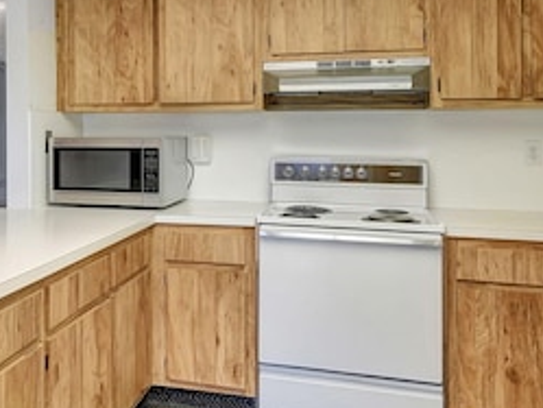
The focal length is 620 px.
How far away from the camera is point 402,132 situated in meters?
3.27

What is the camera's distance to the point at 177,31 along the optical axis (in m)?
3.05

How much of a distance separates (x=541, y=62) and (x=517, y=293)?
1.01m

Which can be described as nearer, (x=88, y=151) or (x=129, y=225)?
(x=129, y=225)

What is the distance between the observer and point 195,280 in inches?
113

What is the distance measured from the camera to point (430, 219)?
293 cm

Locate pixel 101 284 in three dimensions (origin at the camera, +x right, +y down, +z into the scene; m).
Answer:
(-0.65, 0.30, 2.31)

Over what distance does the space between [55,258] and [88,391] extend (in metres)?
0.60

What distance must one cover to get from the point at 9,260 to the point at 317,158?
1829 mm

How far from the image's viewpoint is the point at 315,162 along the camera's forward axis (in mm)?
3261

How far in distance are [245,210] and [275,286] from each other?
441 millimetres

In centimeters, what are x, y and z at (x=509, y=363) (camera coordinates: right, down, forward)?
(91, 60, 278)

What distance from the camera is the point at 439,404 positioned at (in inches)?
109

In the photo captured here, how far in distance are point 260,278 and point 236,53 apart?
1.09m

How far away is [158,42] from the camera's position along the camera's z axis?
10.1ft

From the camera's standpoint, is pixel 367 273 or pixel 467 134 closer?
pixel 367 273

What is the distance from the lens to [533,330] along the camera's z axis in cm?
275

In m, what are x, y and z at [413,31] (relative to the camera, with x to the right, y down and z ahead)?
(0.63, -0.81, 2.92)

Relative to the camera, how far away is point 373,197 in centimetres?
324

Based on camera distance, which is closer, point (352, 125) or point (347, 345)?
point (347, 345)

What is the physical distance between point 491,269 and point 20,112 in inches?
88.2
